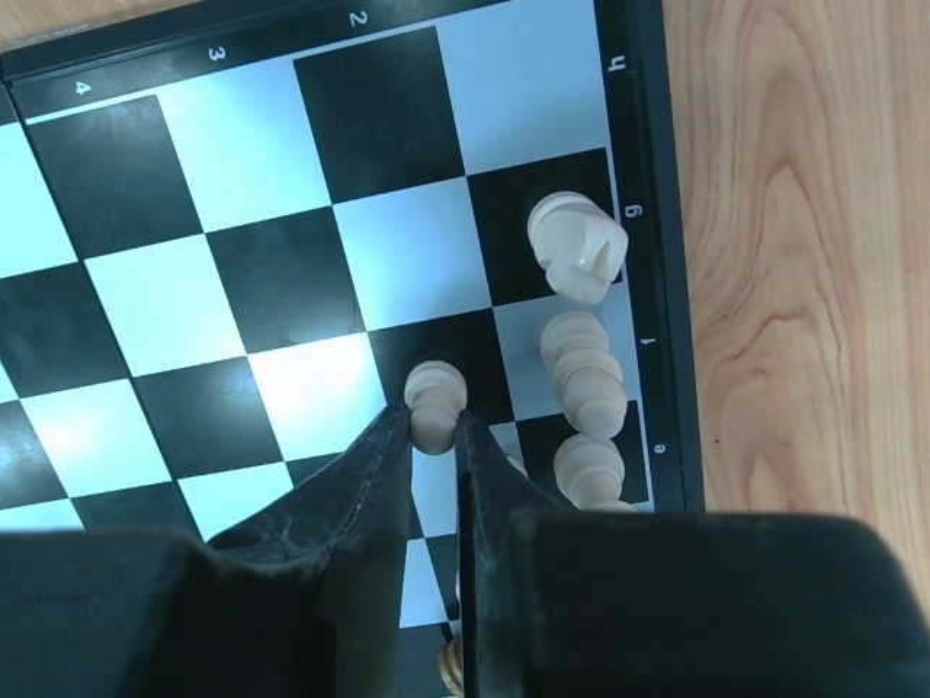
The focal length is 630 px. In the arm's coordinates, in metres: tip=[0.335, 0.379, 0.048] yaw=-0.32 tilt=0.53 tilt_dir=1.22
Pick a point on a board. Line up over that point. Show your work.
Board: pixel (192, 204)
Where the gripper would land: (432, 420)
Gap right in the picture ≈ -0.055 m
Gap up in the picture ≈ 0.049 m
Picture right, in the arm's axes = (cos(yaw), sin(yaw)) = (cos(-0.32), sin(-0.32)) = (0.949, -0.315)
Picture up, in the arm's axes = (-sin(yaw), cos(yaw)) = (0.315, 0.949)
Move = gap right × picture right + gap up × picture up = -0.055 × (0.949, -0.315) + 0.049 × (0.315, 0.949) = (-0.037, 0.064) m
Target = tip + move = (0.335, 0.379) + (-0.037, 0.064) = (0.298, 0.443) m
Distance to move = √((-0.037)² + 0.064²) = 0.074 m
Lined up before the move (within 0.02 m)? 0.074 ≥ 0.02, so no
